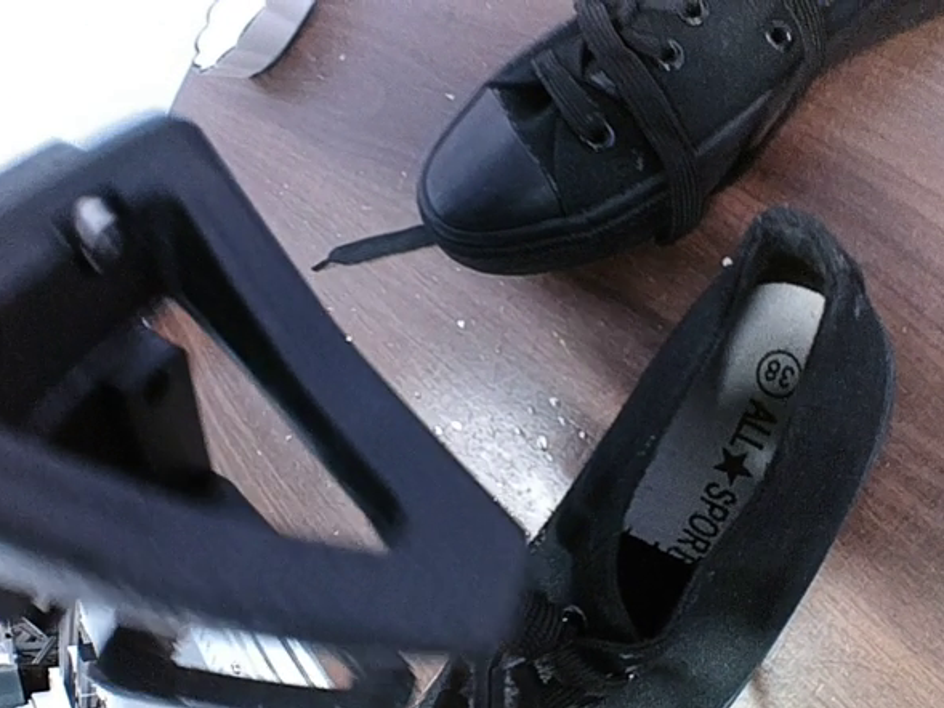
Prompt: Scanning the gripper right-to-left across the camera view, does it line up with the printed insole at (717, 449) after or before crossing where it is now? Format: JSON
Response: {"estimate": "before"}

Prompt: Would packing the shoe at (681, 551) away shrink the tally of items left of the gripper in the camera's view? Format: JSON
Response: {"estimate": "no"}

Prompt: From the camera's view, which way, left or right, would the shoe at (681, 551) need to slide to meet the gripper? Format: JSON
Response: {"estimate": "left"}

